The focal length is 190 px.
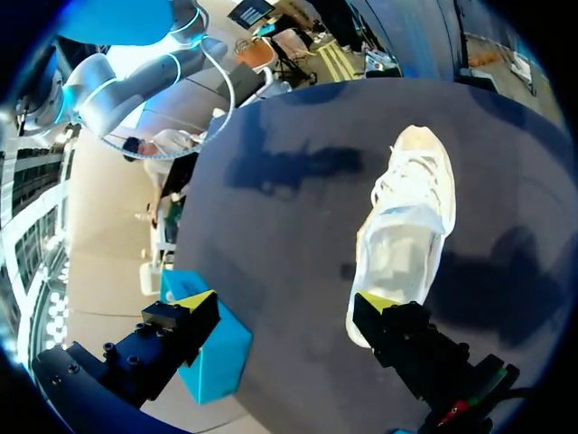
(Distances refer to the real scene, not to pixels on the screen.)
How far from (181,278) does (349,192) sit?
0.562 m

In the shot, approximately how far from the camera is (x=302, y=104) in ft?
1.369

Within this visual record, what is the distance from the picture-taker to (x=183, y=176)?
1297 mm

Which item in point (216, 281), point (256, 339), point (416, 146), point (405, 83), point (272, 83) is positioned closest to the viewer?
point (416, 146)

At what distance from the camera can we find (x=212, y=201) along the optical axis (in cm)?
62.3

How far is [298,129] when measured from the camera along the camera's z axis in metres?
0.411

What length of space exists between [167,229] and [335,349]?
5.509 feet

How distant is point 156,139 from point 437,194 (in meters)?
1.891

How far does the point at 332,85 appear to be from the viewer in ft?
1.186

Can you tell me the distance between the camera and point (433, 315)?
0.609 ft

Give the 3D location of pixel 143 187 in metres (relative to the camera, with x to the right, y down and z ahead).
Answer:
(-1.617, -0.379, 1.672)

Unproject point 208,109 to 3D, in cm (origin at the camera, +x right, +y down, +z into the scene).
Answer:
(-83.9, -118.2, 165.0)

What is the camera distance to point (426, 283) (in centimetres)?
14.3

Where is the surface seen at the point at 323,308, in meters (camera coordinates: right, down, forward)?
(0.063, 0.152, 0.305)

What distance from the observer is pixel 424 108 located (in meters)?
0.224

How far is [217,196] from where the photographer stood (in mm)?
604

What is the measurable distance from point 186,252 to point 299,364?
63.4 centimetres

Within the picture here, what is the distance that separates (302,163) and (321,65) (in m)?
1.820

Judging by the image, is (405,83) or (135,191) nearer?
(405,83)

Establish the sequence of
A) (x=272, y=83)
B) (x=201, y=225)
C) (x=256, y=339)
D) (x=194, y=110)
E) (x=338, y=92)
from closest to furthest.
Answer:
(x=338, y=92), (x=256, y=339), (x=201, y=225), (x=272, y=83), (x=194, y=110)

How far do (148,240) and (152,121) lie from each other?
1.482 m

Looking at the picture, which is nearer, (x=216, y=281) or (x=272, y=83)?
(x=216, y=281)

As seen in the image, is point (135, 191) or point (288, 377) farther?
point (135, 191)
